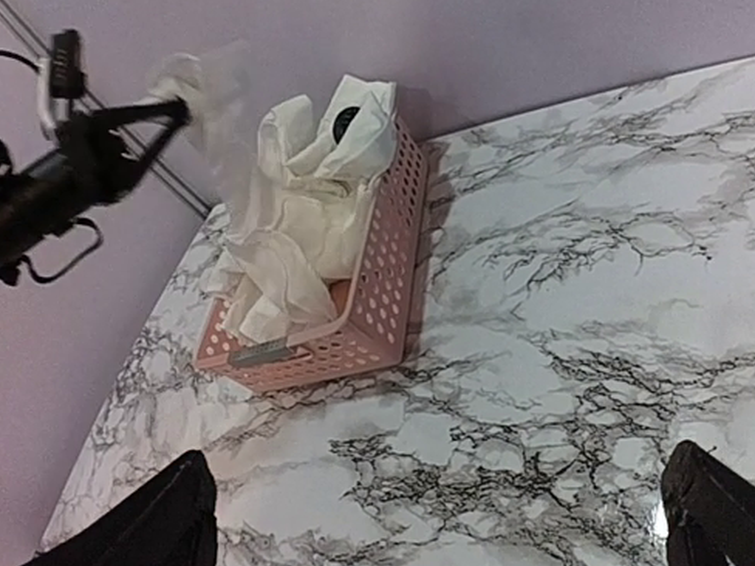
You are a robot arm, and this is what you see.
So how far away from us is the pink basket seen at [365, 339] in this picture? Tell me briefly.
405 millimeters, roughly.
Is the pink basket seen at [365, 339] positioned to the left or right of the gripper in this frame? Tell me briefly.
Confirmed: left.
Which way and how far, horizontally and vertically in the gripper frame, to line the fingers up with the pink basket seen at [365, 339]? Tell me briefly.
Go 52 millimeters left and 173 millimeters down.
